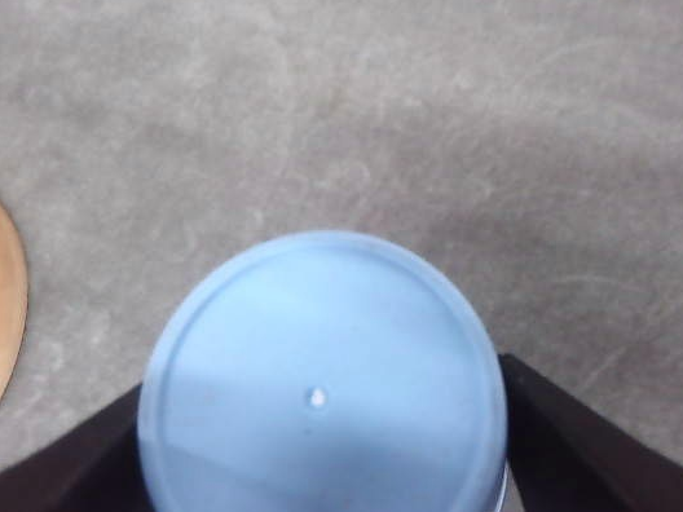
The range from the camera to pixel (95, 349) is 21.6 cm.
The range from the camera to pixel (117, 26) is 26.8 cm.
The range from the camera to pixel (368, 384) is 9.3 cm.
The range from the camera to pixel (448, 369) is 9.2 cm.
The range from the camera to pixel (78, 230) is 23.4 cm.
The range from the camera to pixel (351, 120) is 23.2 cm.
